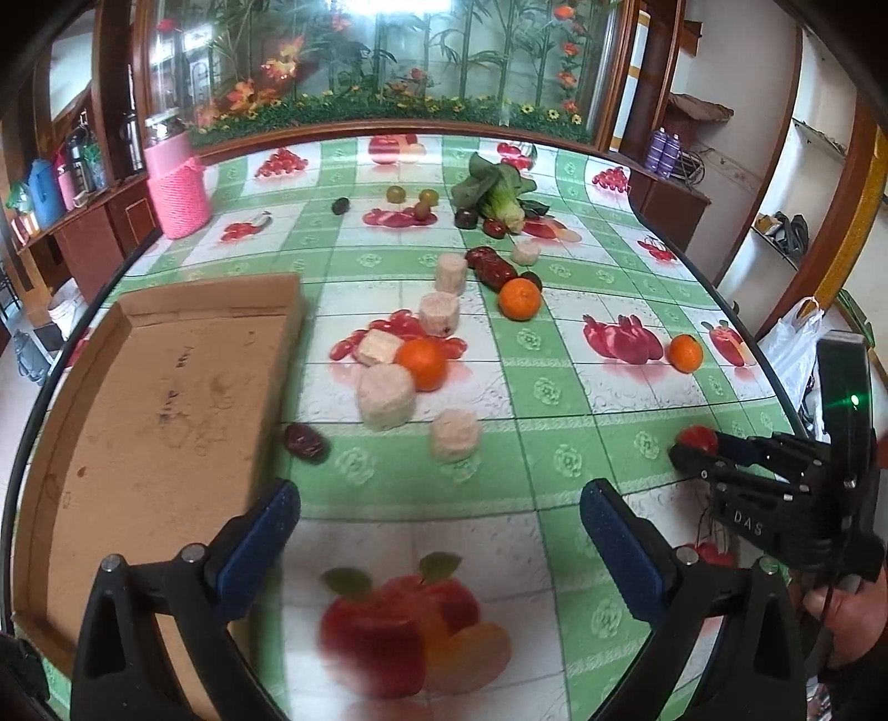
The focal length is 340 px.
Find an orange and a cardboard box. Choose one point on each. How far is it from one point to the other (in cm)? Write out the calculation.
Orange: at (420, 356), depth ≈ 19.7 cm
Cardboard box: at (161, 424), depth ≈ 17.2 cm
Gap across the image ≈ 18.0 cm
Depth gap = 19.7 - 17.2 = 2.5 cm
Distance = √(gap across the image² + depth gap²) = √(18.0² + 2.5²) = 18.2 cm
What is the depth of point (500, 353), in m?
0.240
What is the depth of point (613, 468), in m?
0.190
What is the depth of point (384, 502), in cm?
16.7
